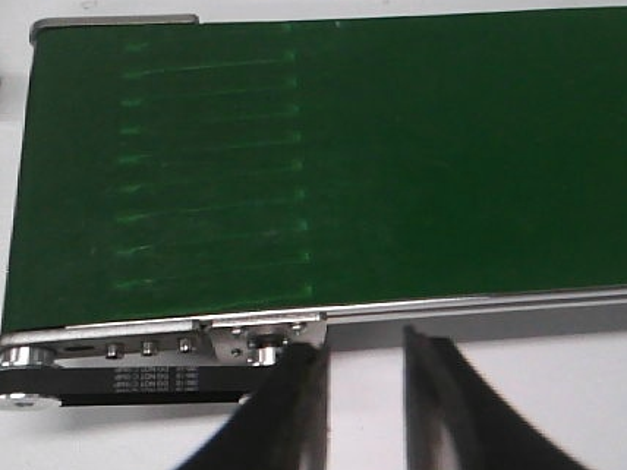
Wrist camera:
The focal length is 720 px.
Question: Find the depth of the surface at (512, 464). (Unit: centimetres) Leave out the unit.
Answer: 7.7

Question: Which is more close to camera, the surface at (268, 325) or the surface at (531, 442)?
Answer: surface at (531, 442)

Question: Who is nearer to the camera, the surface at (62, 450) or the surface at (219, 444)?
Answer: surface at (219, 444)

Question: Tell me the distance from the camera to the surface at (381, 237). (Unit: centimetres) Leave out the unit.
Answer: 30.9

